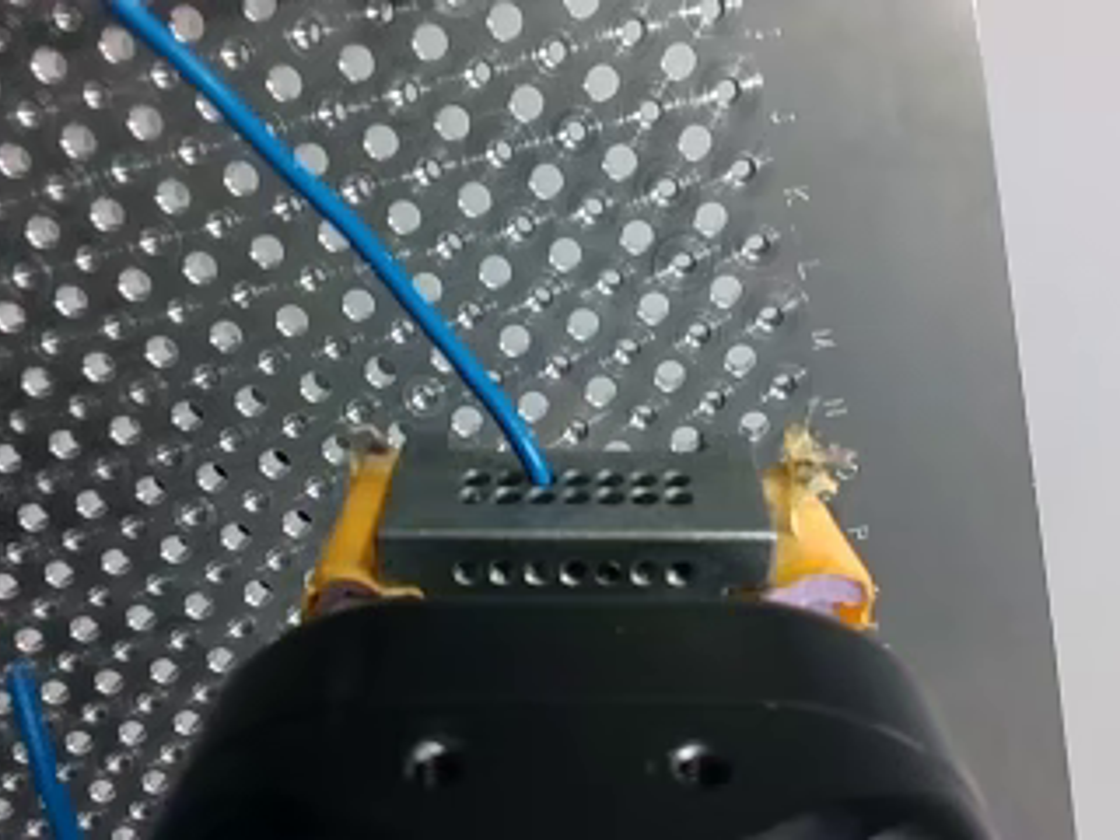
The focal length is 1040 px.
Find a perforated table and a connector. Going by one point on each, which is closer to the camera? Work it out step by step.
Perforated table: at (43, 351), depth: about 30.7 cm
Connector: at (561, 544), depth: about 11.3 cm
Compare the depths: 11.3 < 30.7
Closer to the camera: connector
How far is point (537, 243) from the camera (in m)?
0.286
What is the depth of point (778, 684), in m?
0.079
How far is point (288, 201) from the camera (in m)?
0.286
